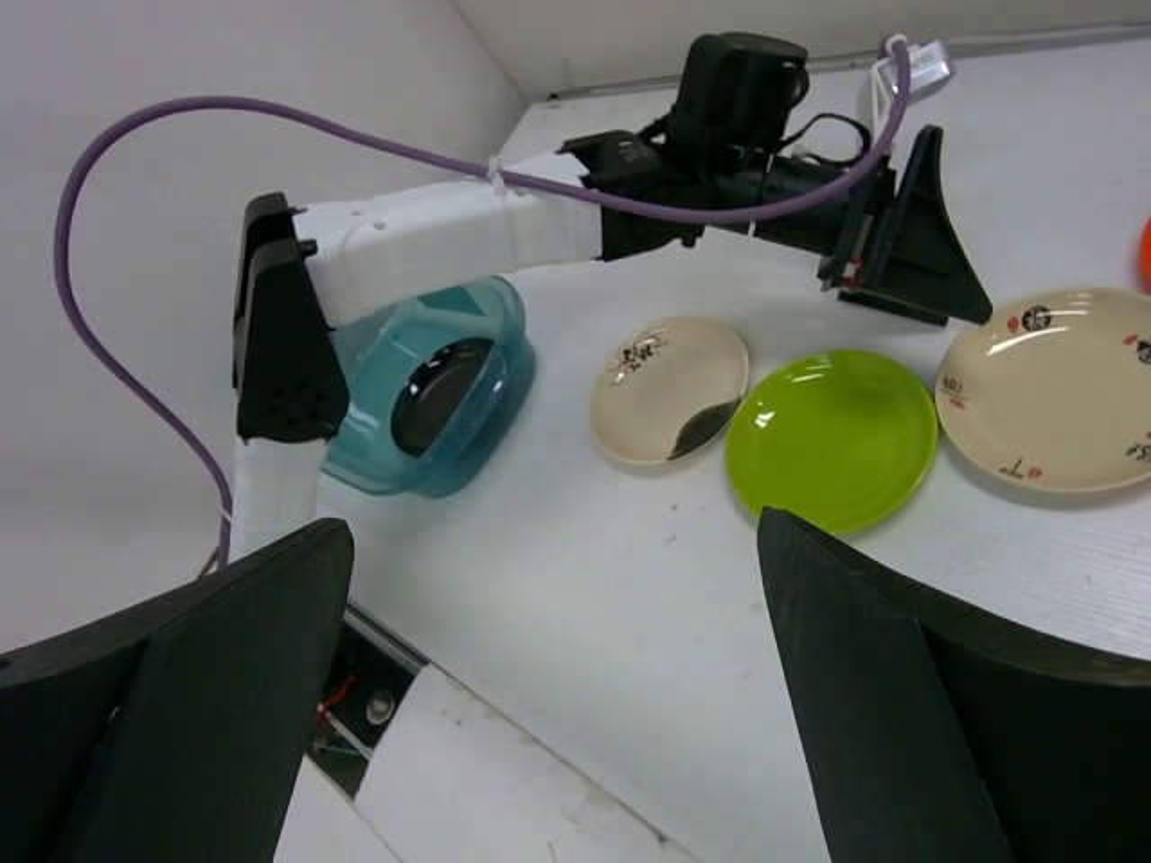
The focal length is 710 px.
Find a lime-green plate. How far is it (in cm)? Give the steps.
Position in the image: (833, 439)
Opposite edges: (736, 416), (930, 461)
Apparent size = √((930 - 736)² + (461 - 416)²) = 199 px
Physical size ≈ 14.5 cm
Depth = focal length × physical size / apparent size = 710 × 14.5 / 199 = 51.7 cm
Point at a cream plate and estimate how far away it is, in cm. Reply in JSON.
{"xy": [1045, 387], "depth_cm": 46.2}
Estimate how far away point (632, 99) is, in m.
0.89
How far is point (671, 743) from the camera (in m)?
0.48
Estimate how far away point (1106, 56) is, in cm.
56.2
